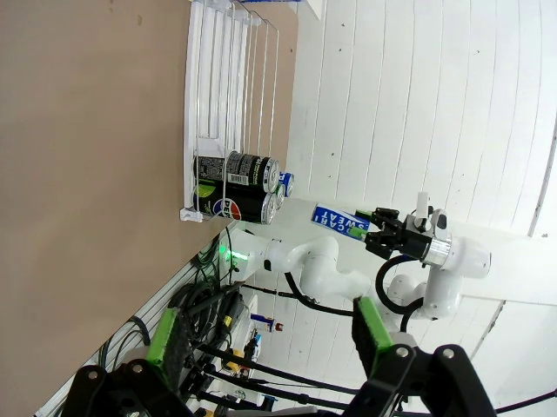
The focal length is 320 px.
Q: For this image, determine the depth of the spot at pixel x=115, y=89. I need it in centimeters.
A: Its depth is about 31.3 centimeters.
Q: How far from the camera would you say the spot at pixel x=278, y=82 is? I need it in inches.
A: Estimated at 35.7 inches.
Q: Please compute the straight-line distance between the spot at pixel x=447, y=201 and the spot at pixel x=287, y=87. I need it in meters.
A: That's roughly 1.525 meters.
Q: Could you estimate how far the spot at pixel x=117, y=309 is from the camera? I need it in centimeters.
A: The depth is 38.3 centimeters.
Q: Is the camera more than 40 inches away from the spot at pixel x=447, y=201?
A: yes
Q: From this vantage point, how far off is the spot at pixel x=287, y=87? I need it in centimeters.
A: The spot at pixel x=287, y=87 sits about 99.5 centimeters away.
